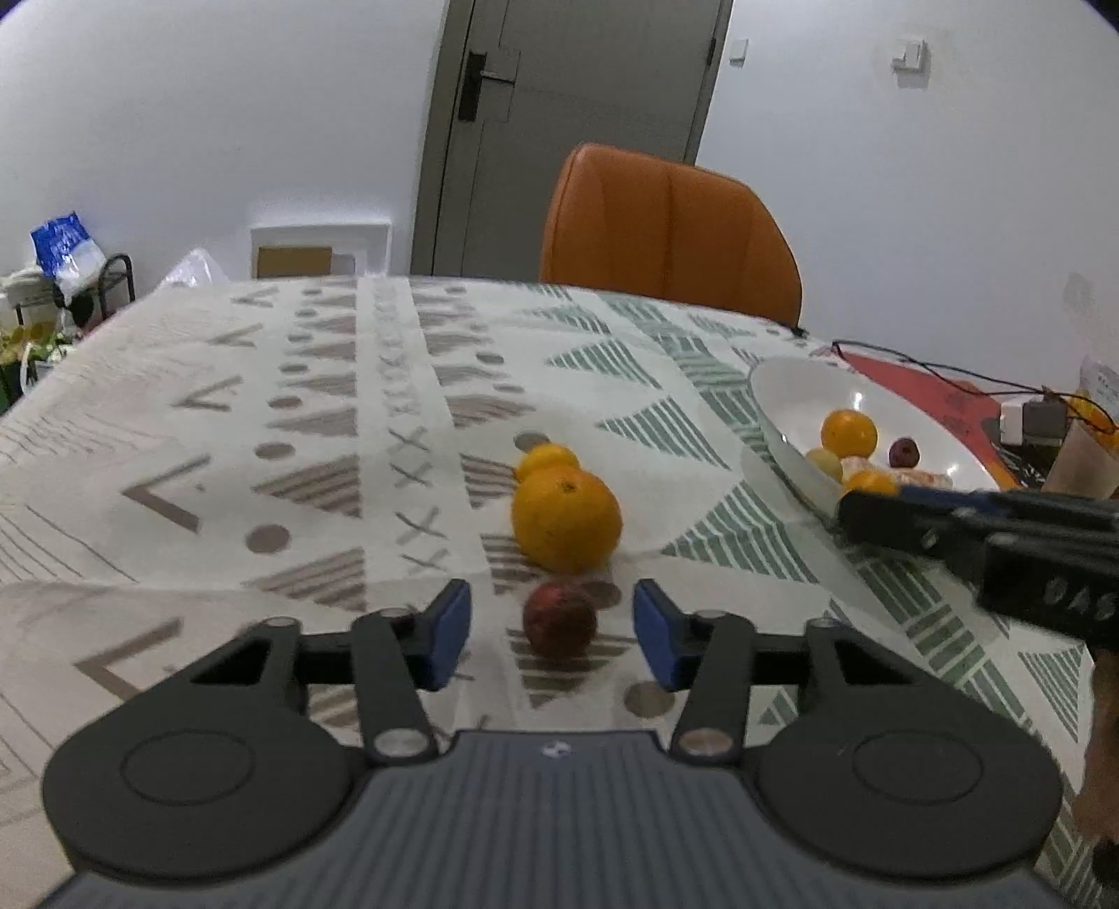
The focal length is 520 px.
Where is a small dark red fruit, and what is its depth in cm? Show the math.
Pixel: (561, 623)
Edges: (523, 621), (596, 621)
Size in the image = 596 − 523 = 73 px
Actual size ≈ 2.4 cm
Depth = focal length × actual size / size in the image = 520 × 2.4 / 73 = 17.1 cm
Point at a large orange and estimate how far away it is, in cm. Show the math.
Pixel: (565, 512)
Edges: (511, 519), (622, 519)
Size in the image = 622 − 511 = 111 px
Actual size ≈ 4.2 cm
Depth = focal length × actual size / size in the image = 520 × 4.2 / 111 = 19.7 cm
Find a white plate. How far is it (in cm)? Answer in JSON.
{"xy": [794, 392], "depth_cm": 33.7}
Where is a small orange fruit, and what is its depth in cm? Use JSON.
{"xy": [848, 433], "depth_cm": 29.2}
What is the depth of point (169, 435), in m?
0.21
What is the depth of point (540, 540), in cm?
19.1
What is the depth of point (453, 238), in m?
1.52
